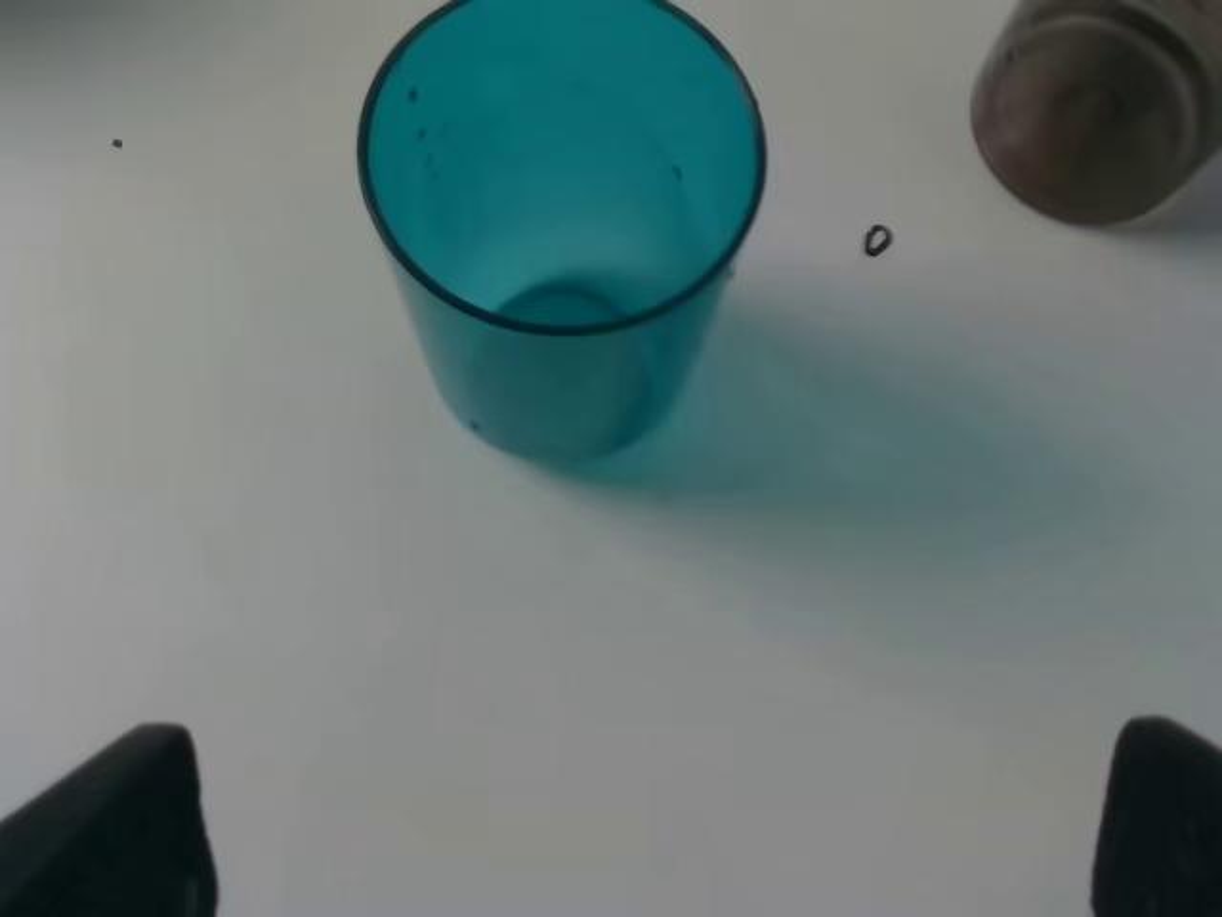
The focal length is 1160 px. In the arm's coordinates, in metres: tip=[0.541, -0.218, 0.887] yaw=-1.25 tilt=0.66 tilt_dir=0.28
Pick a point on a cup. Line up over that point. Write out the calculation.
Cup: pixel (1075, 144)
Spot straight below the gripper: (578, 768)
Offset right in the picture ≈ 0.128 m
Offset up in the picture ≈ 0.154 m
Picture right, in the arm's axes = (cos(yaw), sin(yaw)) = (cos(-1.25), sin(-1.25)) = (0.315, -0.949)
Picture up, in the arm's axes = (-sin(yaw), cos(yaw)) = (0.949, 0.315)
Move = offset right * picture right + offset up * picture up = 0.128 * (0.315, -0.949) + 0.154 * (0.949, 0.315) = (0.186, -0.073) m
New position = tip + move = (0.541, -0.218) + (0.186, -0.073) = (0.727, -0.291) m
Distance to move = sqrt(0.186^2 + (-0.073)^2) = 0.200 m
Lined up already (within 0.02 m)? 0.200 >= 0.02, so no
